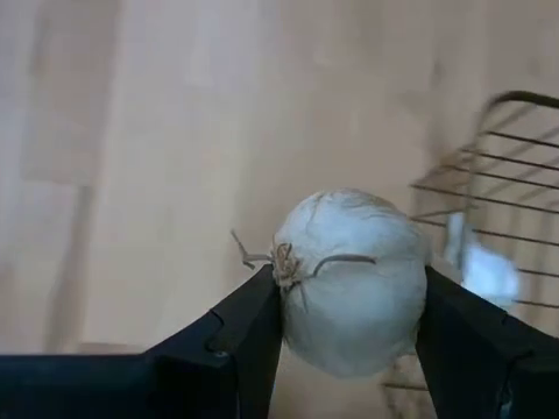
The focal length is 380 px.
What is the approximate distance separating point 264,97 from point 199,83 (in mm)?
47

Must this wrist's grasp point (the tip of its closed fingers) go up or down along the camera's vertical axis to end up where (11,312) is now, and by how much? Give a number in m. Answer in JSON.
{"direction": "down", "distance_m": 0.049}

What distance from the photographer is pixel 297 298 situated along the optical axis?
9.2 centimetres

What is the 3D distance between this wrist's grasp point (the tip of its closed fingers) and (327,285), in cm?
2.0

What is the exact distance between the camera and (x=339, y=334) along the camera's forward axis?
0.089 metres

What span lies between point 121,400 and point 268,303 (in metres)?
0.043

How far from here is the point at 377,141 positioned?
0.284 meters

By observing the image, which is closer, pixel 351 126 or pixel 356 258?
pixel 356 258

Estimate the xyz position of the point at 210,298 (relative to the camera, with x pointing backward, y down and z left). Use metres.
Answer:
(-0.274, 0.064, 0.049)

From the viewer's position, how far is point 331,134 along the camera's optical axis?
0.924ft

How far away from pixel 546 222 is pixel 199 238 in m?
0.279

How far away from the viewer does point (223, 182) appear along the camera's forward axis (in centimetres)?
27.6

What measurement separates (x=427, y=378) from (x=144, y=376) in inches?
2.88

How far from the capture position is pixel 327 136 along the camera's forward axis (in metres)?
0.282

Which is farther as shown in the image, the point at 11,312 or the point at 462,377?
the point at 11,312

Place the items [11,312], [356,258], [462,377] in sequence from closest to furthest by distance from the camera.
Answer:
1. [462,377]
2. [356,258]
3. [11,312]

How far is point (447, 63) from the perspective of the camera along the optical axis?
0.946 feet

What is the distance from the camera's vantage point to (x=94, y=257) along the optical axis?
27.0 centimetres

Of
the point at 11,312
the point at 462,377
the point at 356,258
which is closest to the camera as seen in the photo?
the point at 462,377

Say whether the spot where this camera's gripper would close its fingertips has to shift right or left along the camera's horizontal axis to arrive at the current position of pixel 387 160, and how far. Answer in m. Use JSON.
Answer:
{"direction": "right", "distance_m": 0.062}

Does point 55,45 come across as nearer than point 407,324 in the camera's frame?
No

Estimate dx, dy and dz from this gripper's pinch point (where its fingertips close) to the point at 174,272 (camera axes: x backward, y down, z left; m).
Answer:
(-0.166, 0.025, 0.094)

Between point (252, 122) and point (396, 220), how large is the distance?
20.1 centimetres

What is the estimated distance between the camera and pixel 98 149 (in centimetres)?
27.2

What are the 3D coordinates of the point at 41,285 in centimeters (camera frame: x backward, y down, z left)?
(-26.8, 5.1, 15.9)

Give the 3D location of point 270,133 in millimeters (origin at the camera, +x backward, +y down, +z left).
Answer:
(-279, -56, 6)

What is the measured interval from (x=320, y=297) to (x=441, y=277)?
3.0 cm
